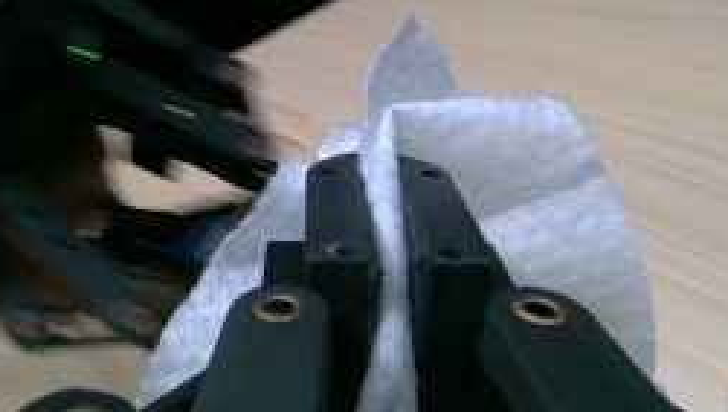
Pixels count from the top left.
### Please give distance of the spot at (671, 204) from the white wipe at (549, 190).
Best guess: 18.2 centimeters.

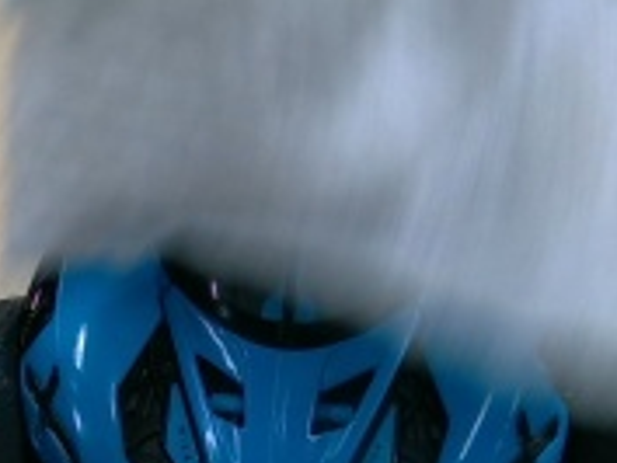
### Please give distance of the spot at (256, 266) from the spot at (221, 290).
Best guess: 0.5 centimeters.

